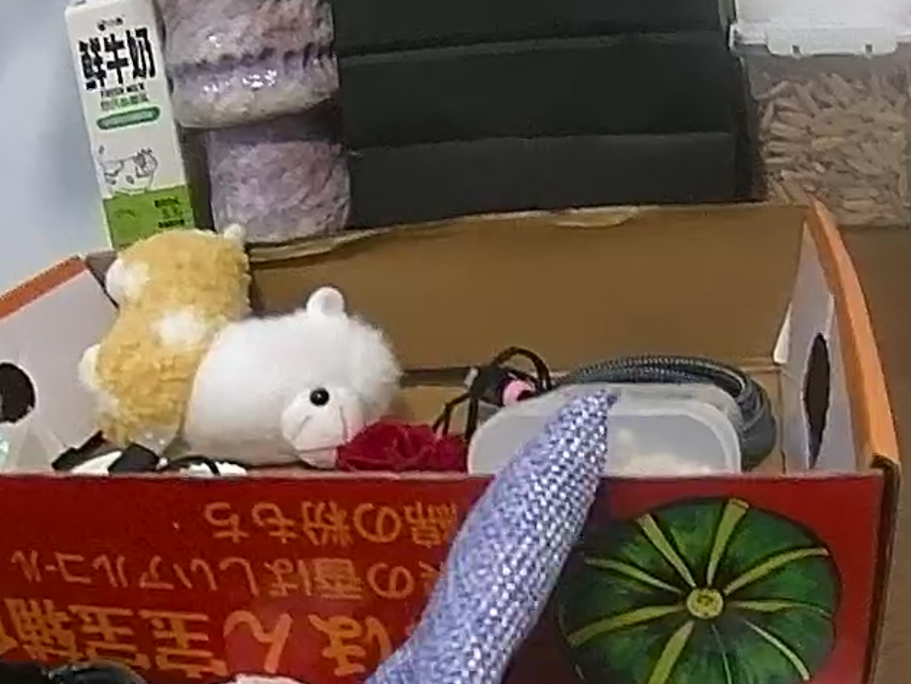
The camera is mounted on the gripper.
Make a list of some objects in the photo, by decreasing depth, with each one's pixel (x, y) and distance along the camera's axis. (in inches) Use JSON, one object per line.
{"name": "yellow plush toy", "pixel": [174, 291], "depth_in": 16.2}
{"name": "white bear plush toy", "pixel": [287, 388], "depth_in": 15.2}

